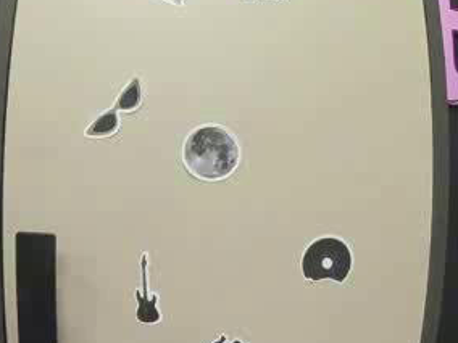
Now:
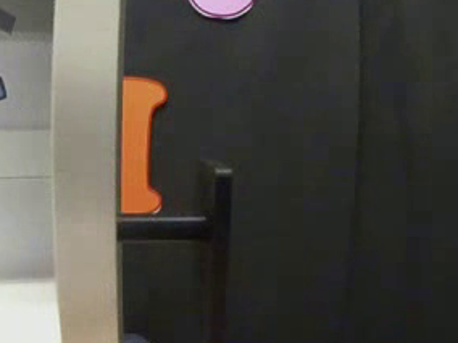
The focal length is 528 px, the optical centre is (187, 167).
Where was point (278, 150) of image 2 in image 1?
out of view
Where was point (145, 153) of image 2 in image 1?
hidden
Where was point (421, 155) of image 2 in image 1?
out of view
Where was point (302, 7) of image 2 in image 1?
out of view
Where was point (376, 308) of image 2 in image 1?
out of view
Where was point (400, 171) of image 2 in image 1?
out of view
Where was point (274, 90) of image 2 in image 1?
out of view
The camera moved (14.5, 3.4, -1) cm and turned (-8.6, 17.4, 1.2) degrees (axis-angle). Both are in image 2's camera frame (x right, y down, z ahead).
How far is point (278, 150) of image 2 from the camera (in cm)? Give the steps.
Match in image 1: out of view, so can't triangulate
Depth ≈ 110.0 cm
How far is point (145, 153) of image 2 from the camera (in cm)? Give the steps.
Match in image 1: hidden, so can't triangulate
Depth ≈ 100.6 cm
